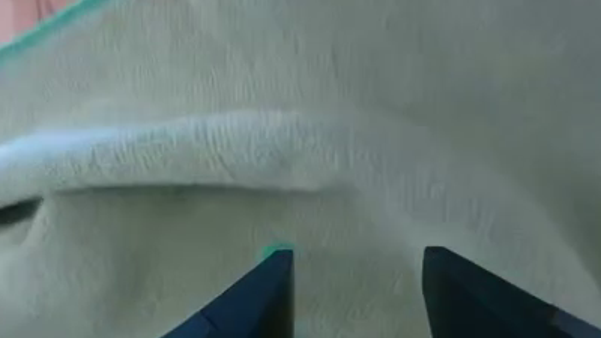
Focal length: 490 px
* **the cloth seen at x=361, y=84 forward distance from tips along the tool axis:** 80 mm
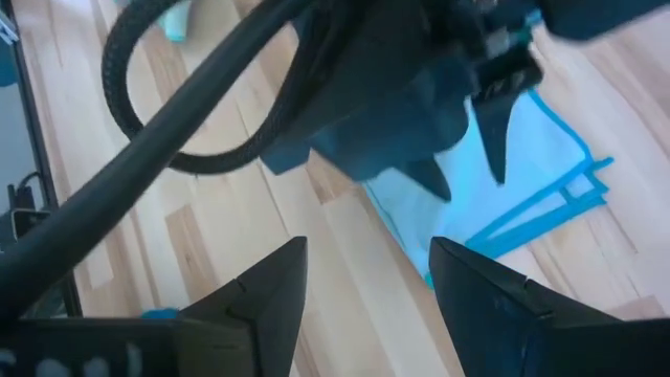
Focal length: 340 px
* **the light blue cloth seen at x=496, y=216 forward distance from tips along the tool axis:** 183 mm
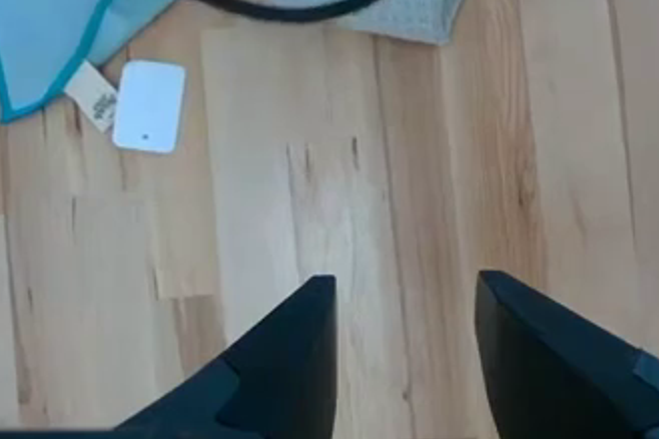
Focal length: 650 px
* **the small white tag seen at x=89, y=89 forward distance from tips along the tool axis:** 272 mm
